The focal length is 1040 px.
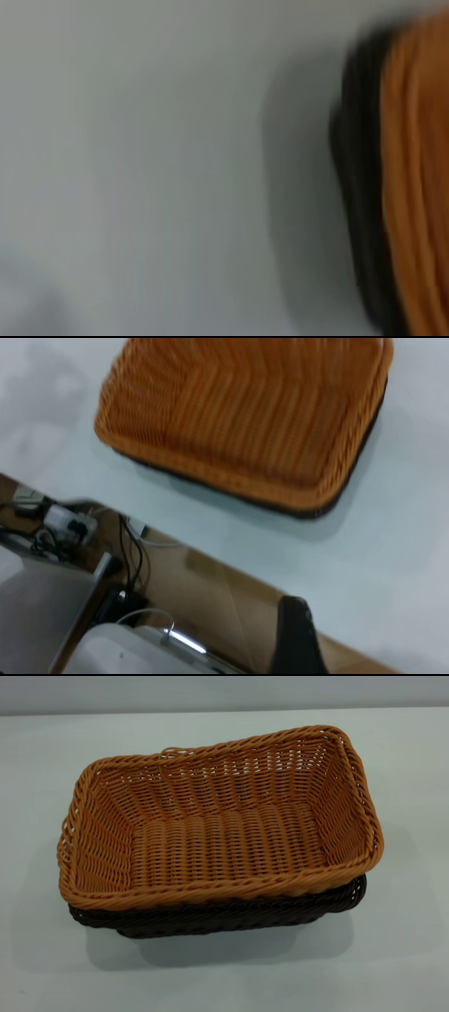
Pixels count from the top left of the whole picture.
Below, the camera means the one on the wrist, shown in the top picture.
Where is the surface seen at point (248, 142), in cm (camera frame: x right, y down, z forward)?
(1.3, -1.4, 57.2)

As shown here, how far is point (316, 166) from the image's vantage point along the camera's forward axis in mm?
580

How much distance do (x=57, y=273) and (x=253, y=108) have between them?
0.140m

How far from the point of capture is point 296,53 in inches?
23.03

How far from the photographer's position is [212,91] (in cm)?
57.0

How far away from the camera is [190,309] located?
55.1 cm

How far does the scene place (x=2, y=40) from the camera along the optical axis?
1.788ft

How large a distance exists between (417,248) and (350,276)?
12.4cm

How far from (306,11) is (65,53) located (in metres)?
0.137

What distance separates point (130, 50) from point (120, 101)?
2.8cm

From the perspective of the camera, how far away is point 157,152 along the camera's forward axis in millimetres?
558

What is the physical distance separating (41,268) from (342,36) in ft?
0.695

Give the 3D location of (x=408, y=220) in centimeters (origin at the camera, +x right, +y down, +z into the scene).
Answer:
(8.1, 2.3, 45.5)

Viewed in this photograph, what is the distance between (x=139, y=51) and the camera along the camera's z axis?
56.2cm

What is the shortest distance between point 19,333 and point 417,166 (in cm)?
21.7

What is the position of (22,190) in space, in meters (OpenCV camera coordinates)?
(-0.103, 0.011, 0.538)

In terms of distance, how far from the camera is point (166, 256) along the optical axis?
1.810ft

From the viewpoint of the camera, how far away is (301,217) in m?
0.573
